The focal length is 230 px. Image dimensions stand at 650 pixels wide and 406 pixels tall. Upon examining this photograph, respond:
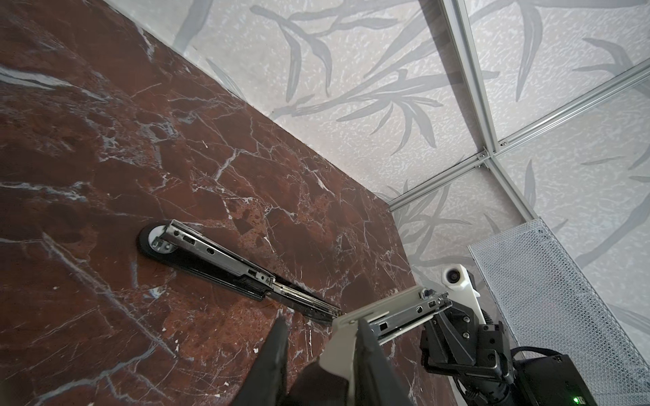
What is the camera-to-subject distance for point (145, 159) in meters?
0.264

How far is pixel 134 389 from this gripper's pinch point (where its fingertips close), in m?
0.193

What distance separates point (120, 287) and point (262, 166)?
0.266 metres

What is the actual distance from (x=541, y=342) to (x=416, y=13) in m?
0.754

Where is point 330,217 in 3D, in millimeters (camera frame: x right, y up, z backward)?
(17, -32, -527)

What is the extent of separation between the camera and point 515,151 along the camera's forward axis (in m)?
0.737

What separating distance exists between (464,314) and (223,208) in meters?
0.345

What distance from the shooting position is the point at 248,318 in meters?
0.276

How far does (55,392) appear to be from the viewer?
0.152m

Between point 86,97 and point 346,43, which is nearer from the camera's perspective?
point 86,97

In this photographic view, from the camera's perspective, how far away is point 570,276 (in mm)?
552

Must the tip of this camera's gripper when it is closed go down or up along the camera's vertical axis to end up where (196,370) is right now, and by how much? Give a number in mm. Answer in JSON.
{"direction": "down", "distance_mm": 98}

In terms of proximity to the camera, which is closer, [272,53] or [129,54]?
[129,54]

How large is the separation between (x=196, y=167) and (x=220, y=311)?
0.586 feet

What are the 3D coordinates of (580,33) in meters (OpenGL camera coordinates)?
(0.569, 0.351, -0.505)

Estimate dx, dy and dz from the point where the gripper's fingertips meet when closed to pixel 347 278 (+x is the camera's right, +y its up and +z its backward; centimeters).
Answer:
(4.9, -9.6, -37.6)

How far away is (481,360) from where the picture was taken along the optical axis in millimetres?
257

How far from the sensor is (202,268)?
0.837ft

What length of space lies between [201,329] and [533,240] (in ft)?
2.456

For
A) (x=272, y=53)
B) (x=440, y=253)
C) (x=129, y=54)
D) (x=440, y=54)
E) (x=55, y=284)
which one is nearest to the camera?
(x=55, y=284)

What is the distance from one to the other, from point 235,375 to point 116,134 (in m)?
0.277

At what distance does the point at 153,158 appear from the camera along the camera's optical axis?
272 millimetres

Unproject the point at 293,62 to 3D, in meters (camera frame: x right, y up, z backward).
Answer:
(-0.062, 0.264, -0.459)

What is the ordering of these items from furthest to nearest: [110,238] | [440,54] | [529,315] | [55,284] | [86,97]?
[529,315], [440,54], [86,97], [110,238], [55,284]

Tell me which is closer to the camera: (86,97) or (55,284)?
(55,284)

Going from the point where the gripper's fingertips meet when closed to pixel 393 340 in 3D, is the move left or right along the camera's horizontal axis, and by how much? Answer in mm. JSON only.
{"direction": "right", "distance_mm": 155}

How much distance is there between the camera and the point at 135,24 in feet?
1.114
